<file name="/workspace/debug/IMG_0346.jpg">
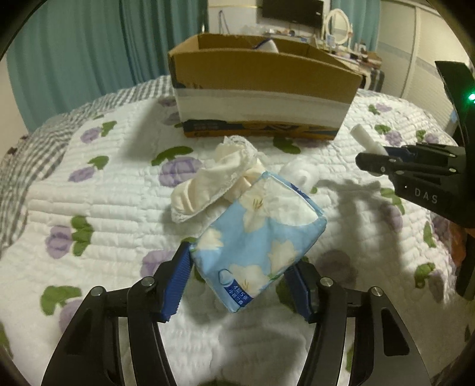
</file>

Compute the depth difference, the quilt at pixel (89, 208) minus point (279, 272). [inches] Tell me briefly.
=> by 2.4 inches
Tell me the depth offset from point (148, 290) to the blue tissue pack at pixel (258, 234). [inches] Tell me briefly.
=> 1.1 inches, approximately.
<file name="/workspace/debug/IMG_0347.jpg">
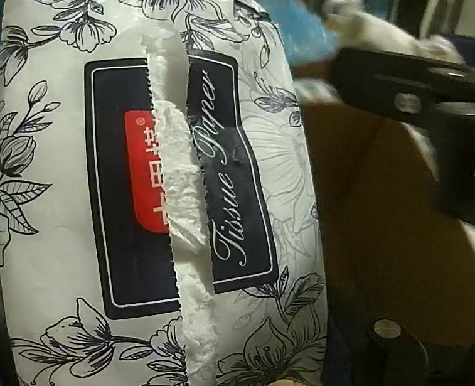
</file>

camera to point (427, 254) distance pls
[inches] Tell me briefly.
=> That's 8.1 inches.
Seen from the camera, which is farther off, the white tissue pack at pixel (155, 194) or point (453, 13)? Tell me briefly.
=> The farther one is point (453, 13).
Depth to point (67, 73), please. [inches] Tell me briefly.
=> Approximately 2.7 inches.
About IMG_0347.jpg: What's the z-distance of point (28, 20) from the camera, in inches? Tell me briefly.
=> 2.7 inches.
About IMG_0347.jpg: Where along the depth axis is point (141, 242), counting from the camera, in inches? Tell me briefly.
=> Roughly 2.6 inches.
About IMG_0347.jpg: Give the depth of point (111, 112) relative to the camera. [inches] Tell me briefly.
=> The camera is 2.7 inches from point (111, 112).
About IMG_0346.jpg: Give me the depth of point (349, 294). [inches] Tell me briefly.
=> 2.6 inches from the camera.
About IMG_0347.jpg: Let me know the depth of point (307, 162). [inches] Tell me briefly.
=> Point (307, 162) sits about 3.6 inches away.
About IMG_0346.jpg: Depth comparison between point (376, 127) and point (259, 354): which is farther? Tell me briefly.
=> The farther one is point (376, 127).
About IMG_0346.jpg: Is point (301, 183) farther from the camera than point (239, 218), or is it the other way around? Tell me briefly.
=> Point (301, 183) is the more distant one.
